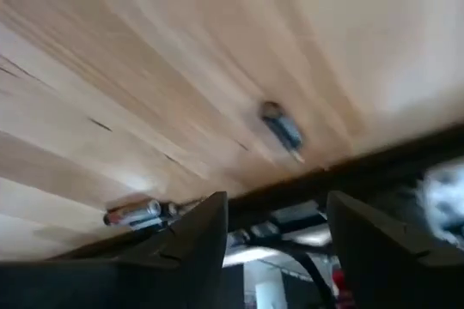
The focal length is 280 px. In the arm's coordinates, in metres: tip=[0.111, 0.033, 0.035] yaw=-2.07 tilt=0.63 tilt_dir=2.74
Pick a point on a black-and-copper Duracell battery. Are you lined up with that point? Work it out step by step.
Black-and-copper Duracell battery: at (281, 124)
Spot straight below the gripper: (269, 108)
Gap right in the image ≈ 0.007 m
Gap up in the image ≈ -0.010 m
Image right, in the arm's axes = (cos(yaw), sin(yaw)) = (cos(-2.07), sin(-2.07)) = (-0.479, -0.878)
Image up, in the arm's axes = (-sin(yaw), cos(yaw)) = (0.878, -0.479)
Move = gap right × image right + gap up × image up = 0.007 × (-0.479, -0.878) + (-0.010) × (0.878, -0.479) = (-0.012, -0.001) m
Goal = tip + move = (0.111, 0.033) + (-0.012, -0.001) = (0.099, 0.032) m
Distance to move = √((-0.012)² + (-0.001)²) = 0.012 m
Lined up (within 0.02 m)? 0.012 < 0.02, so yes
